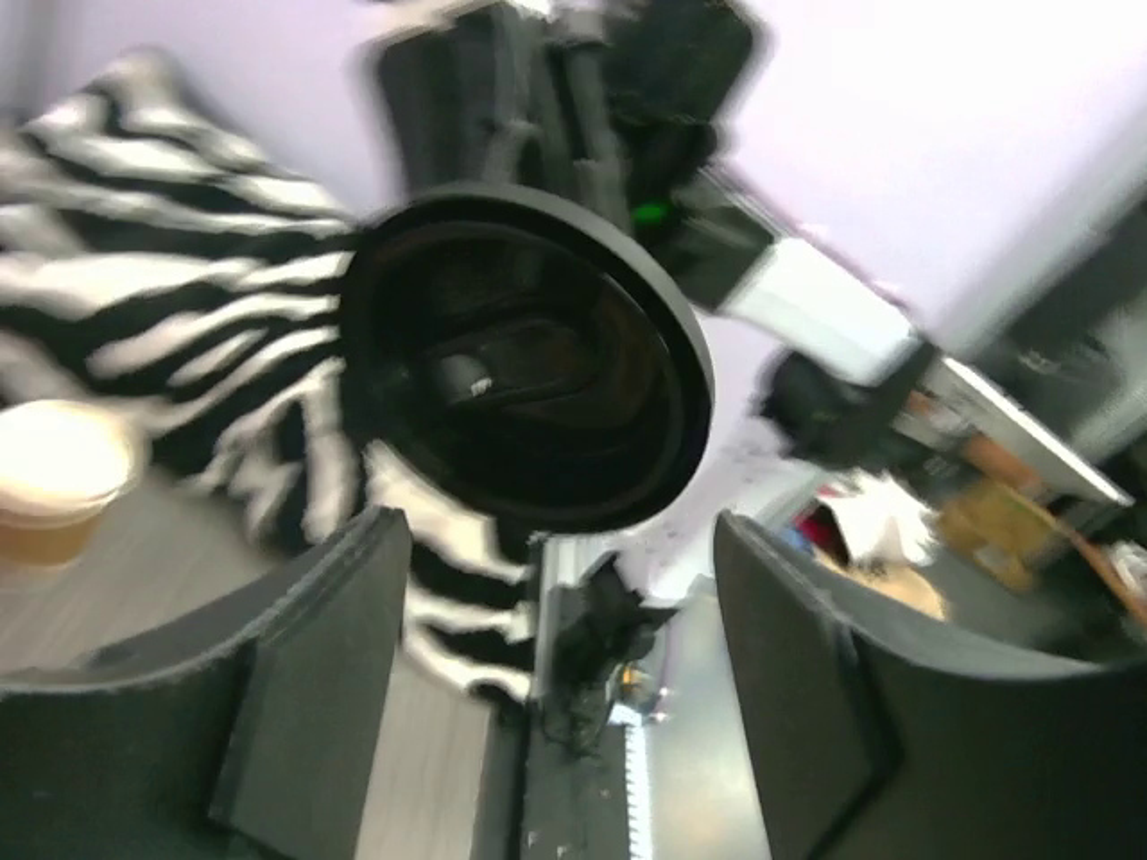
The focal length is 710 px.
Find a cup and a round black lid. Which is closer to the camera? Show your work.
Cup: pixel (74, 457), depth ≈ 47.1 cm
Round black lid: pixel (527, 357), depth ≈ 17.1 cm
Comparison: 17.1 < 47.1
Closer: round black lid
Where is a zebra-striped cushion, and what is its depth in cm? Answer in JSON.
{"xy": [172, 264], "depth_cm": 59.6}
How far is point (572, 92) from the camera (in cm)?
23.0
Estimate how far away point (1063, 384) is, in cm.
123.0
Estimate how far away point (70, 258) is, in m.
0.570
